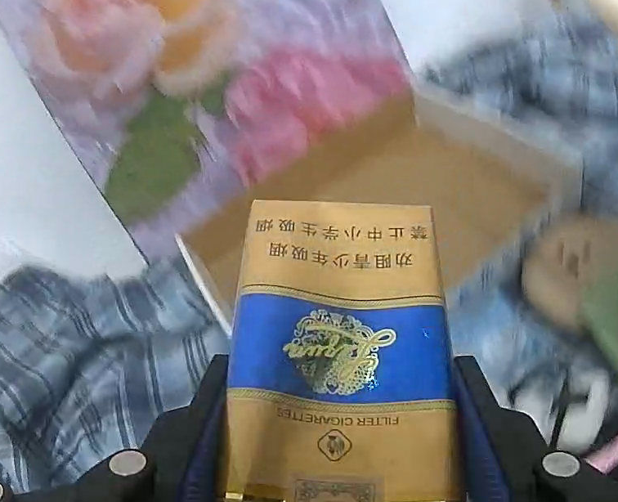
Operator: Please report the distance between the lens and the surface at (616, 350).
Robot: Depth: 223 mm.
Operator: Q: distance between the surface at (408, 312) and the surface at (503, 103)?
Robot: 351 mm or so.
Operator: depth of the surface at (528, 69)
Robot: 385 mm.
